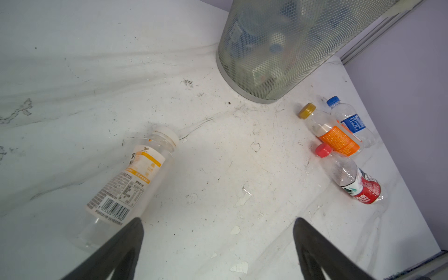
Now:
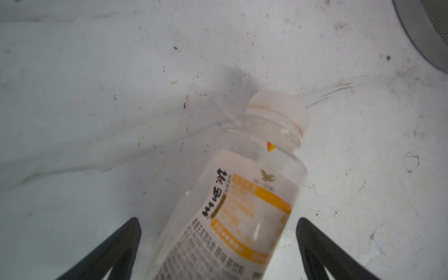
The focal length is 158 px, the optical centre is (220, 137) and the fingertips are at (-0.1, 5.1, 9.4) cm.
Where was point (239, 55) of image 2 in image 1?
[149, 116]
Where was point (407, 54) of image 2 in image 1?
[239, 99]
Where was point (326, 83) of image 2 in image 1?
[198, 120]
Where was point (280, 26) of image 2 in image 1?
[169, 100]
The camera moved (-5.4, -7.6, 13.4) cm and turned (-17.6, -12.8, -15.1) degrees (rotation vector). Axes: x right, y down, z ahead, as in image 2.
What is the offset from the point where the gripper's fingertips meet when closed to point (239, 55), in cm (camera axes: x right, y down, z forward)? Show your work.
Same point in image 1: (149, 116)
Lens distortion: small
Without the rotation = (149, 116) rotated by (17.6, 12.8, 15.1) degrees = (197, 52)
Disparity in x = 197 - 239 = -42 px
Pixels from centre = 197 - 220 = -23 px
Depth = (focal length * move right - pixels from centre * move ahead) / disparity = (158 * (-5.4) - (-23) * 13.4) / (-42) = (-853.2 - (-308.2)) / (-42) = -545 / (-42) = 13.0 cm
Right of the camera ≈ 1.6 cm
Down from the camera ≈ -6.3 cm
Offset = (right, down, depth) - fingertips = (1.6, -6.3, 13.0) - (-0.1, 5.1, 9.4) = (1.7, -11.4, 3.6) cm
Would closing now pinch that exact spot? no
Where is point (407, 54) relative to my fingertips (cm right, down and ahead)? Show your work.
Same point in image 1: (239, 99)
Lens distortion: small
Without the rotation = (239, 99) rotated by (17.6, 12.8, 15.1) degrees = (300, 51)
Disparity in x = 300 - 407 = -107 px
Pixels from centre = 300 - 220 = 80 px
Depth = (focal length * move right - pixels from centre * move ahead) / disparity = (158 * (-5.4) - 80 * 13.4) / (-107) = (-853.2 - 1072) / (-107) = -1925.2 / (-107) = 18.0 cm
Right of the camera ≈ 21.4 cm
Down from the camera ≈ -8.8 cm
Offset = (right, down, depth) - fingertips = (21.4, -8.8, 18.0) - (-0.1, 5.1, 9.4) = (21.5, -13.9, 8.6) cm
Would closing now pinch that exact spot? no
